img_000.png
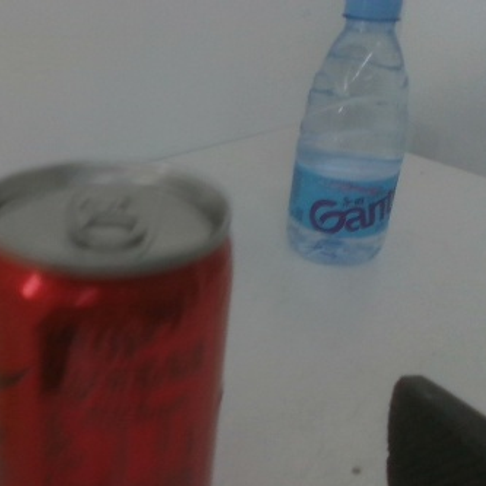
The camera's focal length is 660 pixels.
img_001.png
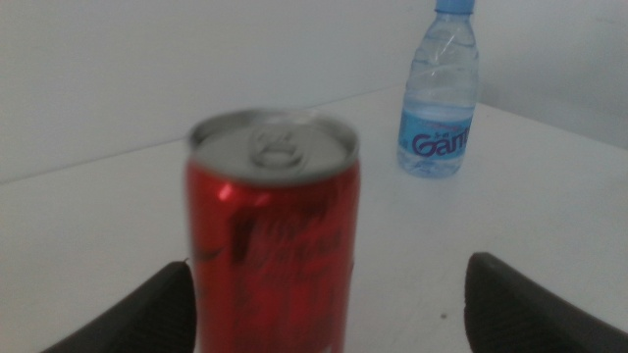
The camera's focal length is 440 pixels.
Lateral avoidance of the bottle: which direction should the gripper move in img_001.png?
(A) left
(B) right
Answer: (A) left
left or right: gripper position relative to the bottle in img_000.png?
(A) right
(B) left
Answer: (B) left
